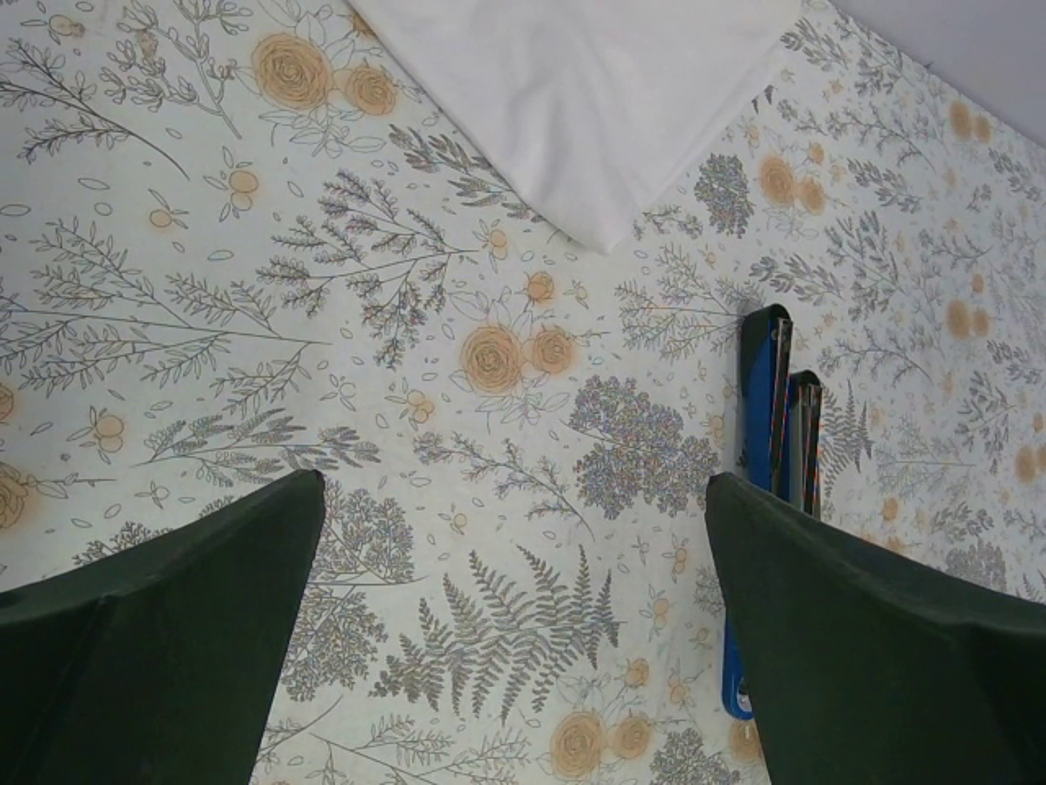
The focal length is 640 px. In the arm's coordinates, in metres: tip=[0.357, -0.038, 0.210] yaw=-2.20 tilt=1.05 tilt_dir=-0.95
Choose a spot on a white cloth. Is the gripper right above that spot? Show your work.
White cloth: at (590, 98)
Spot straight below the gripper: (329, 467)
Error right in the picture ≈ 0.143 m
Error up in the picture ≈ 0.225 m
Picture right, in the arm's axes = (cos(yaw), sin(yaw)) = (cos(-2.20), sin(-2.20)) = (-0.589, -0.808)
Picture up, in the arm's axes = (-sin(yaw), cos(yaw)) = (0.808, -0.589)
Move = error right × picture right + error up × picture up = 0.143 × (-0.589, -0.808) + 0.225 × (0.808, -0.589) = (0.098, -0.248) m
Target = tip + move = (0.357, -0.038) + (0.098, -0.248) = (0.455, -0.286) m
Length of the move = √(0.098² + (-0.248)²) = 0.267 m
Lined up (within 0.02 m)? 0.267 ≥ 0.02, so no
